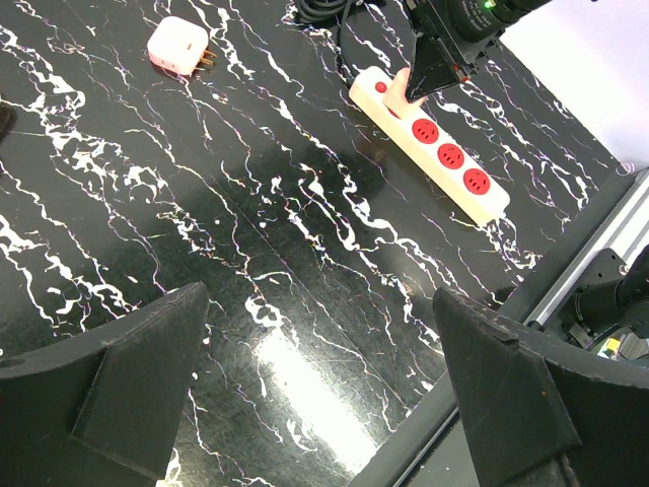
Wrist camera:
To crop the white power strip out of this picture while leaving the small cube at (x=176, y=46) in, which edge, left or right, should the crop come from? Right
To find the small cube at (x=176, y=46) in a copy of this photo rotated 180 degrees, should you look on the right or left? Right
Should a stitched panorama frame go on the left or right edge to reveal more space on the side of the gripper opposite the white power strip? Left
